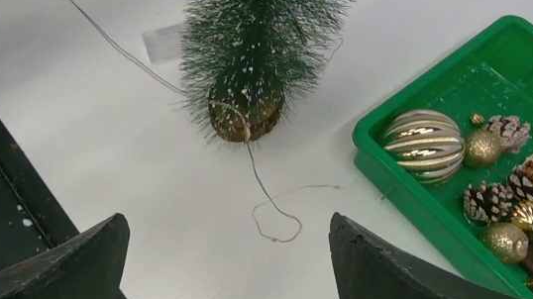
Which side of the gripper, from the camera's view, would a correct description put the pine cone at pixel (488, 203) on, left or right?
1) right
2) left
1
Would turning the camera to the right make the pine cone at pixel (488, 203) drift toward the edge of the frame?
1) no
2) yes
1
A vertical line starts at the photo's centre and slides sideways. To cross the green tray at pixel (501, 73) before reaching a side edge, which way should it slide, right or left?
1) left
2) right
2
